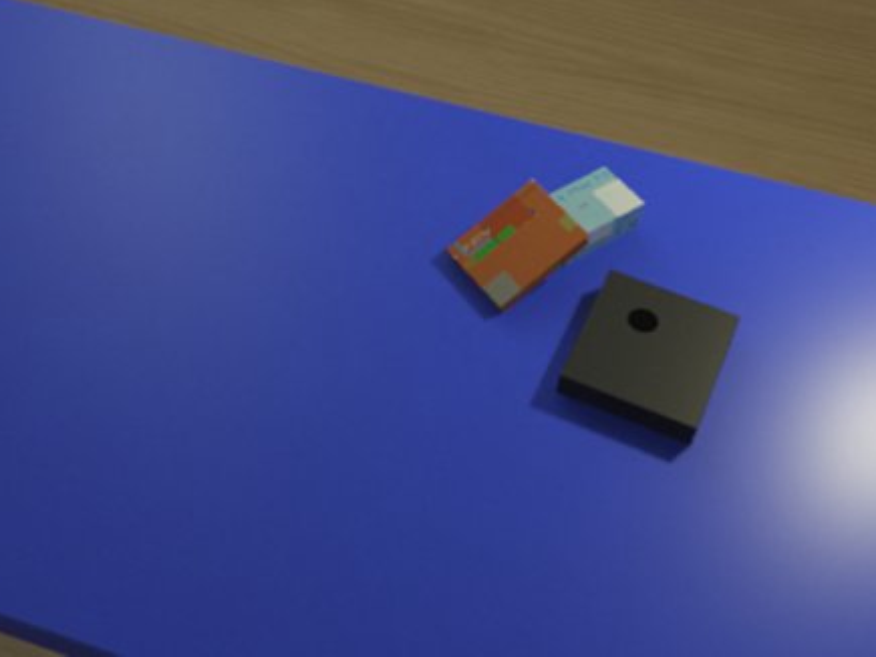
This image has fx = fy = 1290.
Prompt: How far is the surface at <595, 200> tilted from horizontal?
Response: approximately 0 deg

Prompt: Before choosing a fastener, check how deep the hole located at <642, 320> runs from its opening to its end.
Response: approximately 1.4 centimetres

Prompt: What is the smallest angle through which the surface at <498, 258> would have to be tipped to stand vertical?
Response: approximately 68 deg

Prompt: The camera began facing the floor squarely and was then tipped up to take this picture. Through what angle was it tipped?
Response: approximately 37 deg

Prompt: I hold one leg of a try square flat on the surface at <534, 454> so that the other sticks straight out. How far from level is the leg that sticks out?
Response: approximately 90 deg

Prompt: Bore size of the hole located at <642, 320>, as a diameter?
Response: approximately 2.2 centimetres

